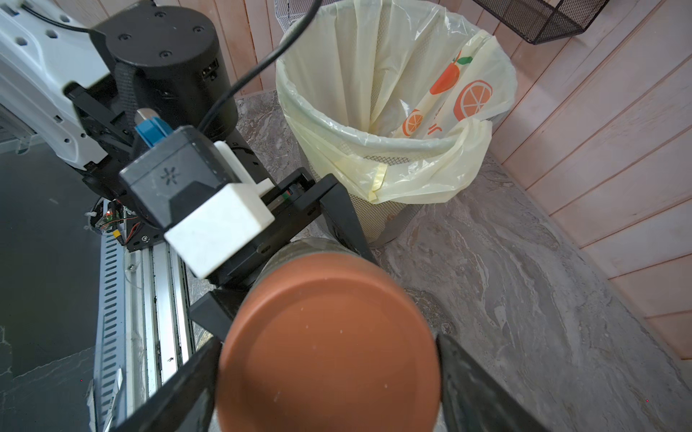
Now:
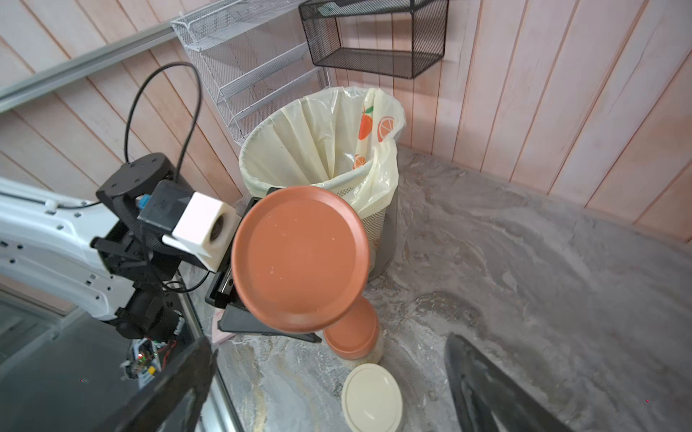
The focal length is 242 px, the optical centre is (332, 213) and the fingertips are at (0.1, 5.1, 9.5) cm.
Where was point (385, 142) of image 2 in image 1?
[479, 121]
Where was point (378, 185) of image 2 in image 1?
[445, 175]
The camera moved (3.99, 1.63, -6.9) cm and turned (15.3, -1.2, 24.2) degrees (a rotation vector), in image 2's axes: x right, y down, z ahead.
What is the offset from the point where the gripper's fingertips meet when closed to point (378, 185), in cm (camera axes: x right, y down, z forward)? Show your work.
In image 1: (445, 175)
Lens distortion: small
With the camera's turn undone = (445, 175) rotated by (-15.3, 1.2, -24.2) degrees = (436, 195)
Shift in x = 436 - 378 = 58 px
Pixels from centre = 436 - 332 = 104 px
Depth = (focal length * move right - pixels from centre * move ahead) / shift = (242 * 3.99 - 104 * (-6.9)) / 58 = (965.58 - (-717.6)) / 58 = 1683.18 / 58 = 29.0 cm
Right of the camera: about 5.6 cm
Down from the camera: about -3.1 cm
From the fingertips = (right, down, depth) - fingertips = (5.6, -3.1, 29.0) - (0.1, 5.1, 9.5) = (5.5, -8.2, 19.5) cm
Would closing now pinch that exact spot? no
